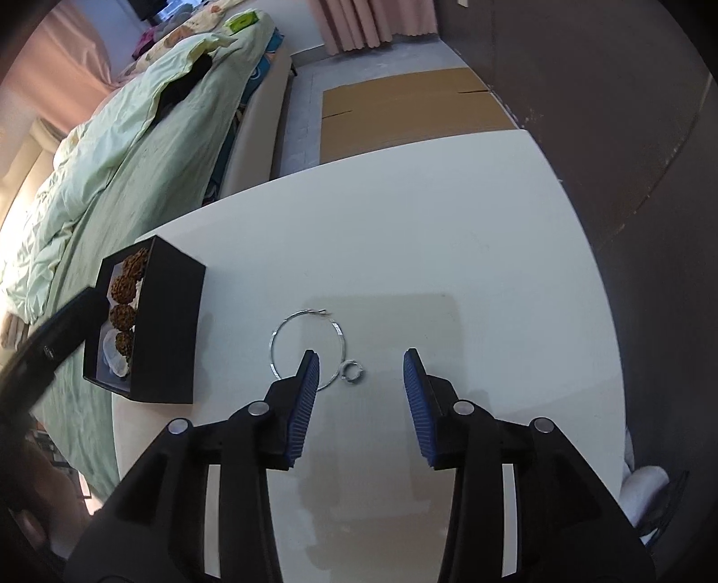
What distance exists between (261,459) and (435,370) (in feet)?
0.35

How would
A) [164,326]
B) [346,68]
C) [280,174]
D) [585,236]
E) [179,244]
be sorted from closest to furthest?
1. [585,236]
2. [164,326]
3. [179,244]
4. [280,174]
5. [346,68]

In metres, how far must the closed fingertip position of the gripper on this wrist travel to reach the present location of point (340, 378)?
0.03

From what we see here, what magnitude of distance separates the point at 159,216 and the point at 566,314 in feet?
1.58

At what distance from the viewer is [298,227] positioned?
0.20 m

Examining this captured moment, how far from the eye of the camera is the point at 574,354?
0.12 metres

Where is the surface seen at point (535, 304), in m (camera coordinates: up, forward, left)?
(-0.010, 0.135, -0.101)

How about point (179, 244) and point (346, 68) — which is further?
point (346, 68)

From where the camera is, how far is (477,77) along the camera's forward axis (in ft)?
2.77

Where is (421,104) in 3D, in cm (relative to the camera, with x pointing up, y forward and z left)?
(67.6, 84.1, -22.8)

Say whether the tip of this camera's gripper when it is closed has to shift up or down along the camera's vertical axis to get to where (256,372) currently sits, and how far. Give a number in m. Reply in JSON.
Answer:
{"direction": "down", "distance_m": 0.020}

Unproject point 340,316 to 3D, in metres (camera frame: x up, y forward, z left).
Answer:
(-0.018, 0.166, 0.012)

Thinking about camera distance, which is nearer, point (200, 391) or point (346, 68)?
point (200, 391)

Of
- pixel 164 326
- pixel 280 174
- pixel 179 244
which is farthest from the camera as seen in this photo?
pixel 280 174

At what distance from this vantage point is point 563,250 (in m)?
0.14

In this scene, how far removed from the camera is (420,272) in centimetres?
16.2

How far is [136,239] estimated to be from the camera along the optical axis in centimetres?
26.7

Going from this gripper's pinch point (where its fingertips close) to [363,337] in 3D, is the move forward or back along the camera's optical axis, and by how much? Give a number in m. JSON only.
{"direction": "forward", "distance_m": 0.029}

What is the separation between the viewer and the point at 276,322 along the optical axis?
0.18 meters

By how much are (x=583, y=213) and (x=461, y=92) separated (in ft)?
2.22

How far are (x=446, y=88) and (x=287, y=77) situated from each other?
28.33 inches

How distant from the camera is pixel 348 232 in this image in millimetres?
185

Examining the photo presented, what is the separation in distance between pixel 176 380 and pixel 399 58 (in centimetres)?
151.7

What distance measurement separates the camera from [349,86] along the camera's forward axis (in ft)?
3.26

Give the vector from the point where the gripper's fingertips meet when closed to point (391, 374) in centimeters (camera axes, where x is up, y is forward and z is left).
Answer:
(-1.2, 1.8, -1.7)

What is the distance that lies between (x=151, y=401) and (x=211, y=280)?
110 millimetres
